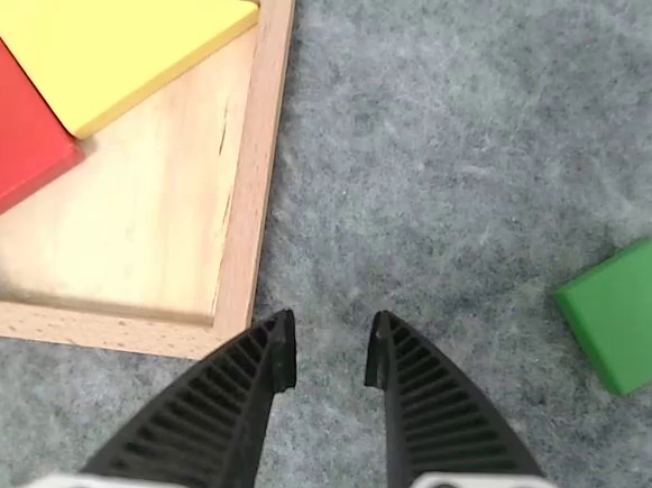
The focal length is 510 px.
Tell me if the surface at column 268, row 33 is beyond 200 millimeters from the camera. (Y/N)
N.
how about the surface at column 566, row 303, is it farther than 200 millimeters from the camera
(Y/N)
N.
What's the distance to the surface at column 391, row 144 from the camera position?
169 millimeters.
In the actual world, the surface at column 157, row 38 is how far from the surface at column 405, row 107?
82 millimeters.
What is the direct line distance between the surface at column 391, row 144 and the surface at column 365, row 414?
88 millimeters.
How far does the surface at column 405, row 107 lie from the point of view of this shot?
170 millimeters.
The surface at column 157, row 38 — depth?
159 millimeters.
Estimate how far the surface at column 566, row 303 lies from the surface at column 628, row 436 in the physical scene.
48 millimeters.
